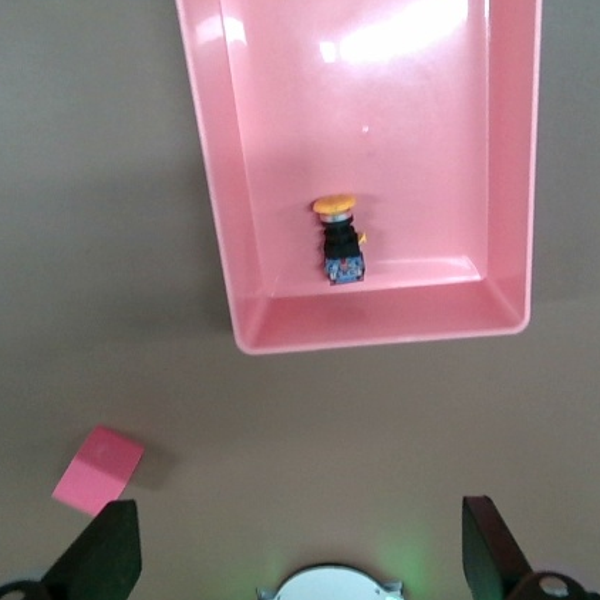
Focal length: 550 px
Operator: Fingertips to the pink tray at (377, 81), what's the distance?
Robot: 39.8 cm.
